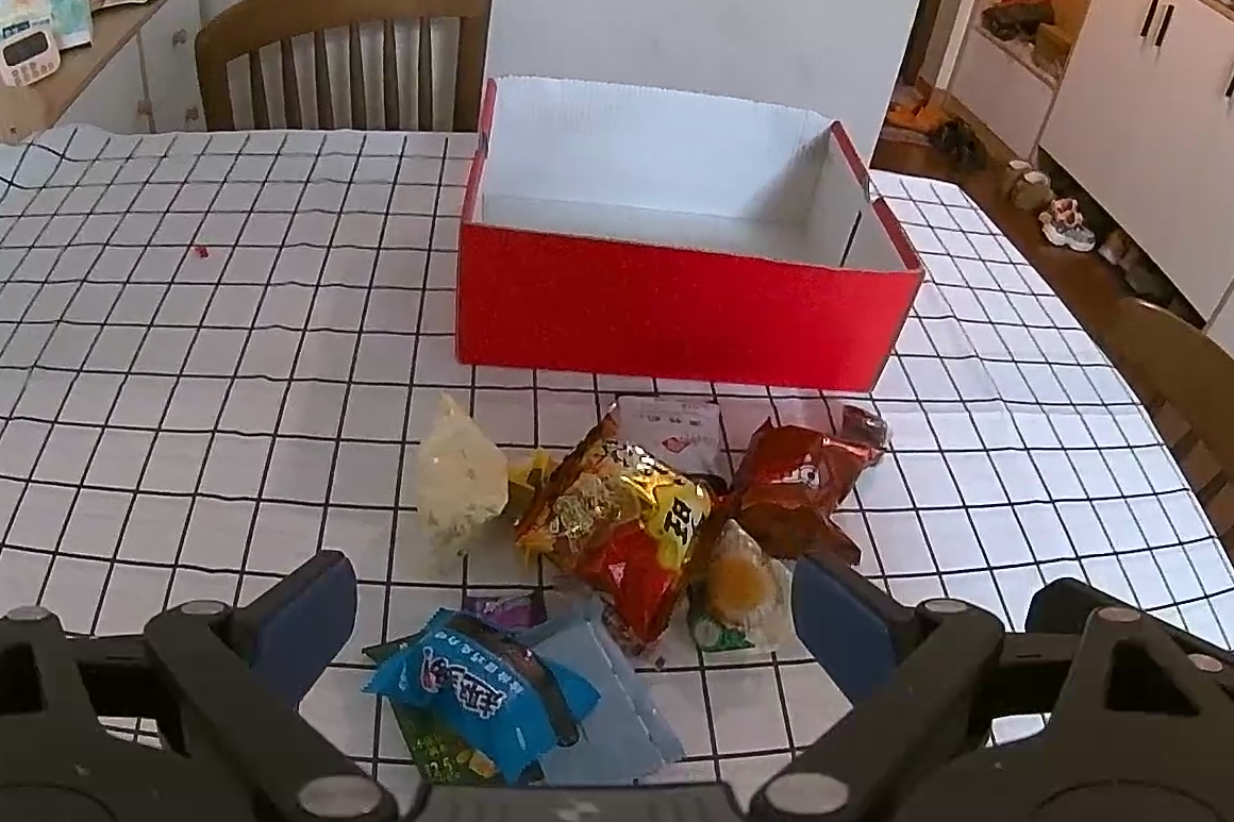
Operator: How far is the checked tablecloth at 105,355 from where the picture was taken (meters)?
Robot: 0.486 meters
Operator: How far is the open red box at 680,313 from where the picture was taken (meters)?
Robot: 0.468 meters
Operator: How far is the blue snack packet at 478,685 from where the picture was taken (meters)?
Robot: 0.303 meters
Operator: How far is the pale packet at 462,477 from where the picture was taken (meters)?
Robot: 0.387 meters
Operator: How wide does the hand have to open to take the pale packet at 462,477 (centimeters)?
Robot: 4.4 centimeters
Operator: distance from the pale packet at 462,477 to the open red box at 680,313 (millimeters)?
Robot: 167 millimeters
